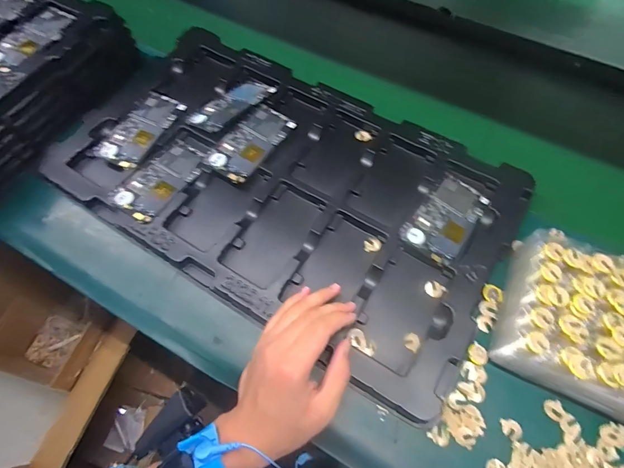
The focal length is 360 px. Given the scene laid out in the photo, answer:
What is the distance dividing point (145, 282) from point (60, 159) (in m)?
0.21

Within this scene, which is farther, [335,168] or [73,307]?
[73,307]

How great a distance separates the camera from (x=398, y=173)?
1.530 ft

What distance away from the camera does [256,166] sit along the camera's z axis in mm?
458

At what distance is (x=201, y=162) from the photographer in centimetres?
46.3

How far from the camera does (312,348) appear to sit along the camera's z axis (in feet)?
0.99

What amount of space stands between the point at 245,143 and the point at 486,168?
314mm

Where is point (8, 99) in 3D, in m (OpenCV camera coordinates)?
(-0.367, -0.163, 0.431)

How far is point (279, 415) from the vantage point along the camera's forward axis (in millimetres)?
295

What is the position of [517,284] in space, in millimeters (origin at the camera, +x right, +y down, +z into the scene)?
(219, 53, 379)

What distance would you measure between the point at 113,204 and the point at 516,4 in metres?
1.04

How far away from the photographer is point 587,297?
346 millimetres

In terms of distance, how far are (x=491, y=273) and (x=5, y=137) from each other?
60.5 cm

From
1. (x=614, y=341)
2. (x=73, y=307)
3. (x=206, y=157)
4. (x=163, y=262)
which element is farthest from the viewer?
(x=73, y=307)

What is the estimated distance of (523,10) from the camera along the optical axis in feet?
2.92

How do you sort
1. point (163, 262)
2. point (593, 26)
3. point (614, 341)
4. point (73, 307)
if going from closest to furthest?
point (614, 341)
point (163, 262)
point (593, 26)
point (73, 307)

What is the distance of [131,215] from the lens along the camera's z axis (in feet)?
1.39

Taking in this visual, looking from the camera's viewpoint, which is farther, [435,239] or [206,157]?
[206,157]

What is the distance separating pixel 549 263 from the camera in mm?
358

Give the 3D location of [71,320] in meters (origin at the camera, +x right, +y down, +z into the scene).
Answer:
(-0.705, 0.253, 1.046)

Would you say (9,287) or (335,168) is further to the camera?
(9,287)

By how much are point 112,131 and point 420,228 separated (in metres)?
0.43

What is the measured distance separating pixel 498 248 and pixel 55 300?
110.8 centimetres
